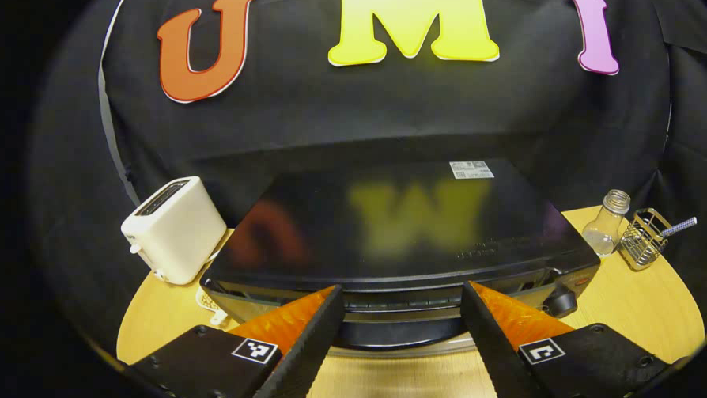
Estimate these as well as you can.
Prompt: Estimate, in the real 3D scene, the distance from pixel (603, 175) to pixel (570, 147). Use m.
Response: 0.176 metres.

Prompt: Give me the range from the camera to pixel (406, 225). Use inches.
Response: 7.7 inches.

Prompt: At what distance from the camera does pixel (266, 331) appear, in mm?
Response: 96 millimetres.

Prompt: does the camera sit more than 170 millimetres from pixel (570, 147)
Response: Yes.

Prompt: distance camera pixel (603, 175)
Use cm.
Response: 42.0 centimetres.

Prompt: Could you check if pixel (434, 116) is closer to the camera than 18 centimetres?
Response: No.

